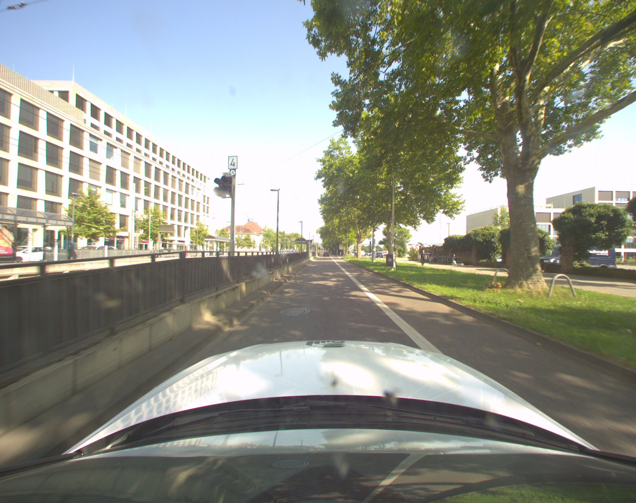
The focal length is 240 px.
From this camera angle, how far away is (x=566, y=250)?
601 inches

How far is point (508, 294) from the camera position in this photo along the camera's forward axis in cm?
735

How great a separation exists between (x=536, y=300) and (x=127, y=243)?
181ft

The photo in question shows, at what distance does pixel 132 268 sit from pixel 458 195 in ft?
87.5

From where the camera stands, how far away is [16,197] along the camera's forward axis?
27.3m

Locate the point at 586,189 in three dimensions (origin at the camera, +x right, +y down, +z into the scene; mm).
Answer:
(76669, -17275, 69076)

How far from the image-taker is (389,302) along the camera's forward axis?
6.93 meters

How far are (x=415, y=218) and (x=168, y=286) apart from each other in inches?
1027

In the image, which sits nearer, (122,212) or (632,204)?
(632,204)

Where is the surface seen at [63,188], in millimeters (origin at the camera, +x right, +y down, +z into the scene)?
(-35184, -8235, 32333)

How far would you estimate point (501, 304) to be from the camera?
19.4ft

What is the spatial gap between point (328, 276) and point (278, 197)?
561 centimetres

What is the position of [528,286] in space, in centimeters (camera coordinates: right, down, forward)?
(659, 116, 761)

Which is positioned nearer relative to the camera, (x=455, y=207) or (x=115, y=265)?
(x=115, y=265)

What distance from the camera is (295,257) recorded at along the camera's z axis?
21899 millimetres

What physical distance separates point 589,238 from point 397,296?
1503 centimetres

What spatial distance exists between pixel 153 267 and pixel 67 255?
4969 mm

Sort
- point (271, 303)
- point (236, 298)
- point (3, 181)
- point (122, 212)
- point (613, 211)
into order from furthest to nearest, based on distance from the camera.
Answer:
point (122, 212) → point (3, 181) → point (613, 211) → point (271, 303) → point (236, 298)

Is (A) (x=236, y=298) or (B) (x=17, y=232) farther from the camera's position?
(B) (x=17, y=232)

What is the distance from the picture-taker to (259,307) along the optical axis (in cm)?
671

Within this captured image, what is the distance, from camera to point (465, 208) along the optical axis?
21.4 meters

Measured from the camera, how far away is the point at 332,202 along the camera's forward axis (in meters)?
23.6

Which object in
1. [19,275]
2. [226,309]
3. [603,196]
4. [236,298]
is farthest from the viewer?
[603,196]
